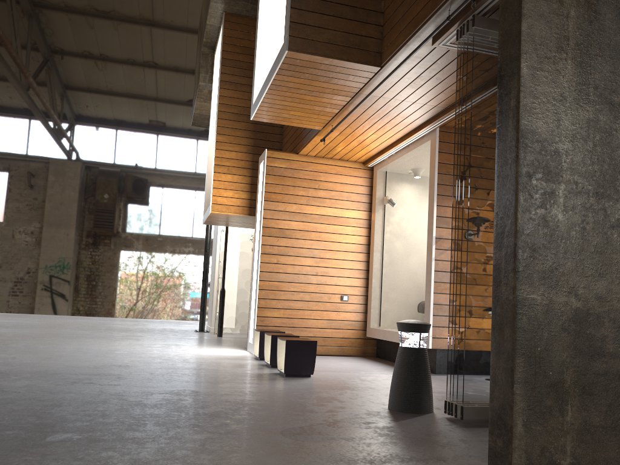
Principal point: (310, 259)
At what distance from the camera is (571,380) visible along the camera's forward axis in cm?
206

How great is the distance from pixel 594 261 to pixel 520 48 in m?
0.88

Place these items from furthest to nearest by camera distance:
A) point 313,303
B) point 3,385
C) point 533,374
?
point 313,303 > point 3,385 > point 533,374

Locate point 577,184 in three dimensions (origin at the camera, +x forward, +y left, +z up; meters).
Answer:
(2.12, -1.06, 0.29)

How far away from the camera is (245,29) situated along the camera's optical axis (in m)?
9.39

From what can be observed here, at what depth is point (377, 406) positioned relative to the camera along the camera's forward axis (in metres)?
4.24

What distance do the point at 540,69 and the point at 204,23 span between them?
31.9 feet

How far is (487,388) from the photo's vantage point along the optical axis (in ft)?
12.6

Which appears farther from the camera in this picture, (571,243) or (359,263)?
(359,263)

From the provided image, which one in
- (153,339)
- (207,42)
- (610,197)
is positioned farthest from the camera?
(207,42)

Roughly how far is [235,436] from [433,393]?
100 inches

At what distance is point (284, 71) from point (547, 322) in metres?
4.08

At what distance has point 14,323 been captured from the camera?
11.9 m

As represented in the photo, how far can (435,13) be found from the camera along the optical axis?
13.6ft

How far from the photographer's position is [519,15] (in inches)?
83.5

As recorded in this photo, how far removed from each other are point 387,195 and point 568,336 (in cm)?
649

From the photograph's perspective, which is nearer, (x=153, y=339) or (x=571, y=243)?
(x=571, y=243)

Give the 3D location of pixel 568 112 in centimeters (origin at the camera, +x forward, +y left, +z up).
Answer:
(214, -103, 59)

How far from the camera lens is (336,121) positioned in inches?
263

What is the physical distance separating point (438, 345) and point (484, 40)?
361 cm

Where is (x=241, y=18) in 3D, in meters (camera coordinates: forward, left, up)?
(9.38, 1.20, 4.21)

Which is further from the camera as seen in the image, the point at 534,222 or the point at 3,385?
the point at 3,385

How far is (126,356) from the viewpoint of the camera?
6751 mm
